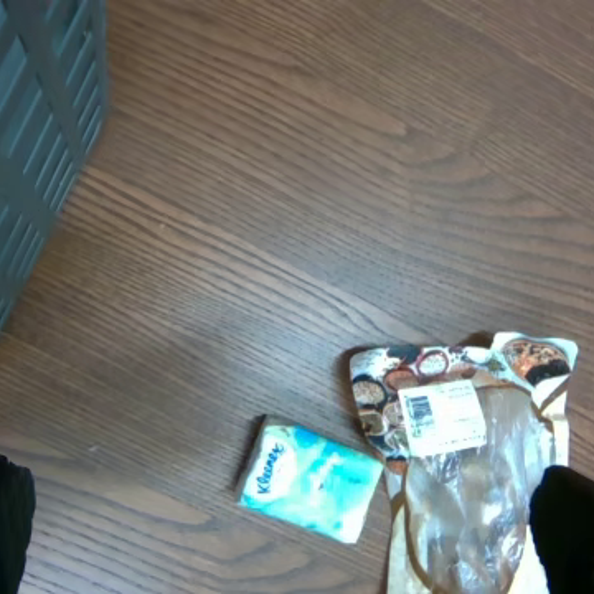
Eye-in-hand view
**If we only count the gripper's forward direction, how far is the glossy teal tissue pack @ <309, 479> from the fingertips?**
Around 16.1 centimeters forward.

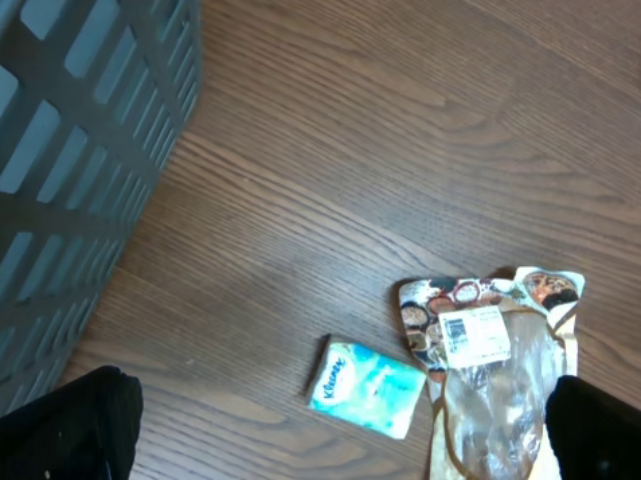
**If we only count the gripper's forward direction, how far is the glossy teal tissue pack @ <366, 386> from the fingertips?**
Around 16.1 centimeters forward.

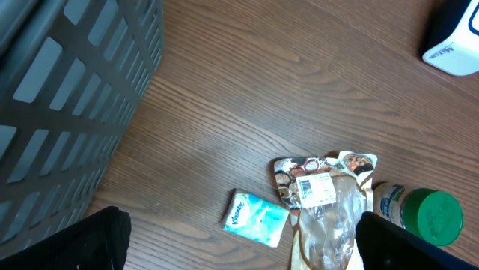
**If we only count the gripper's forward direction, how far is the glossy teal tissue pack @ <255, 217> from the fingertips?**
Around 16.1 centimeters forward.

